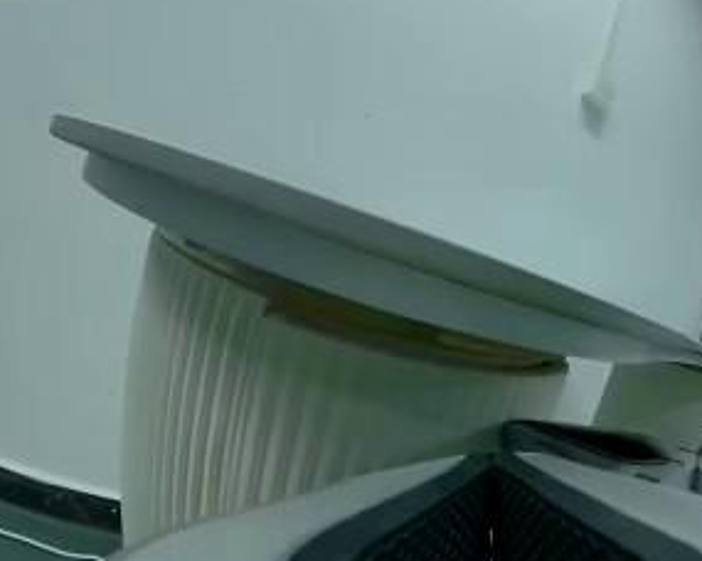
[INFO] the spot at column 585, row 183 camera range (centimeters): 84.2
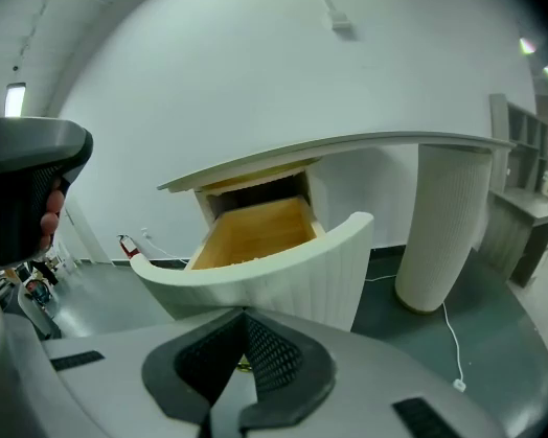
[INFO] the spot at column 160, row 248 camera range (centimeters): 121.1
